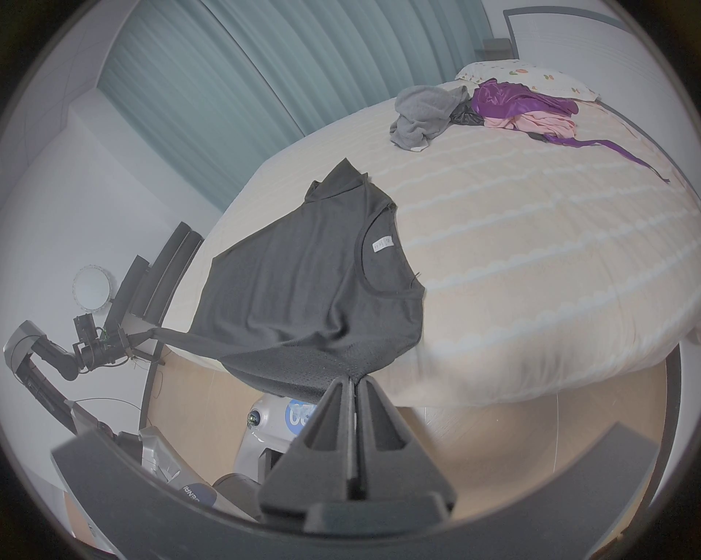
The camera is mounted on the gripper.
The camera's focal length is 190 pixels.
I want to know how far the surface at <187, 319> is from the camera. -> Around 50 cm
Is the surface at <201, 234> more remote from the camera than the surface at <431, 257>? Write 1 for yes and 0 for no. -> 1
Which lies at the greater depth: the surface at <480, 217> or the surface at <267, 117>? -> The surface at <267, 117>
